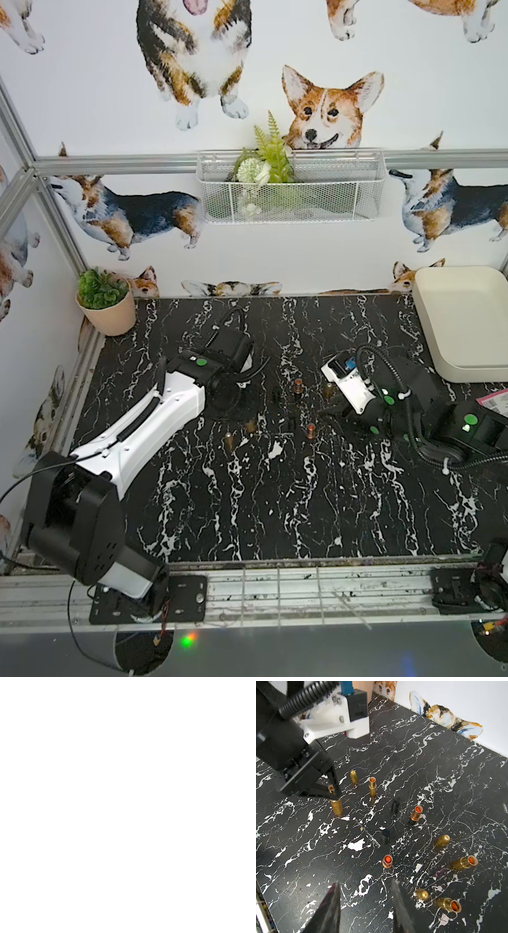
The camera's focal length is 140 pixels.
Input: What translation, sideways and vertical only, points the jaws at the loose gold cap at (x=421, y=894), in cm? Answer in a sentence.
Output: To center the loose gold cap at (x=421, y=894) on the tool axis, the gripper moves 9.9 cm to the right and 15.9 cm down.
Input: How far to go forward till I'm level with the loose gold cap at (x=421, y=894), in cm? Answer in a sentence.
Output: In the pointing direction, the distance still to close between the jaws and the loose gold cap at (x=421, y=894) is 10.3 cm.
